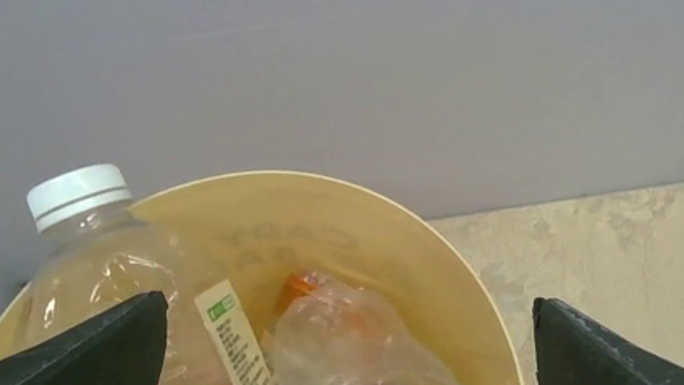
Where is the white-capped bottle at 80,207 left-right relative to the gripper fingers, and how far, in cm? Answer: 12 cm to the left.
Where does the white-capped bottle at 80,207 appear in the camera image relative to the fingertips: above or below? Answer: Above.
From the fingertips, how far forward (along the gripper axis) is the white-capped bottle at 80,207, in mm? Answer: ~91 mm.
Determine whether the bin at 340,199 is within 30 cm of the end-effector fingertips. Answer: Yes.
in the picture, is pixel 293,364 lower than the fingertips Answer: Yes.
